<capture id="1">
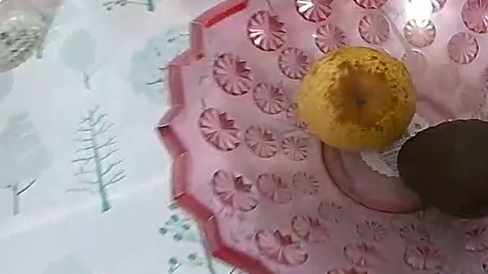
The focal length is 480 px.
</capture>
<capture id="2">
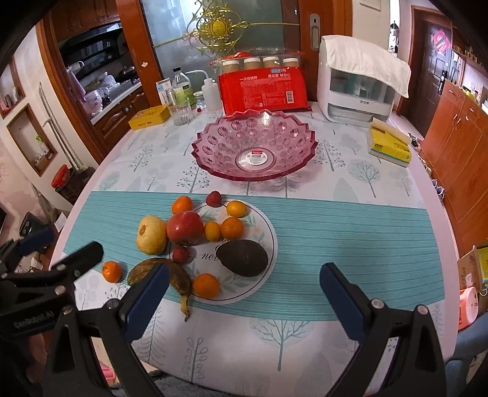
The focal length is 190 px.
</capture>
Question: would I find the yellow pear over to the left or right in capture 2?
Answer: left

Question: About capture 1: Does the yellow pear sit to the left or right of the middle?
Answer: right

